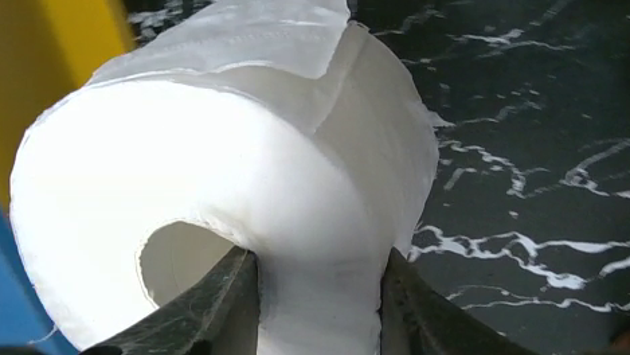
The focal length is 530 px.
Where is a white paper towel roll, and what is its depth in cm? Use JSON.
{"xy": [265, 128], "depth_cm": 11.2}
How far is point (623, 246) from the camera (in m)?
0.30
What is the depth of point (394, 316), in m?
0.10
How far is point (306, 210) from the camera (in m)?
0.12
